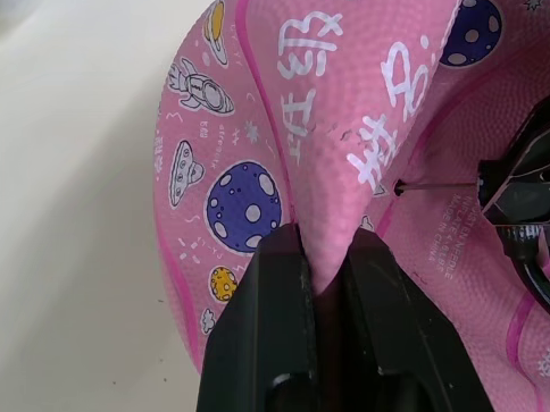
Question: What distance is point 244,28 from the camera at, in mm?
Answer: 99 millimeters

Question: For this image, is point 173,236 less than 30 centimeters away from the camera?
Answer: yes

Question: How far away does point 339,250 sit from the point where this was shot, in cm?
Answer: 7.2 centimeters

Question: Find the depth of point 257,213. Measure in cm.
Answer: 12.4 centimeters

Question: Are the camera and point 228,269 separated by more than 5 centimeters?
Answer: yes

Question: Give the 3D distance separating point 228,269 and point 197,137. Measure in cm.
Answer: 4.1 centimeters

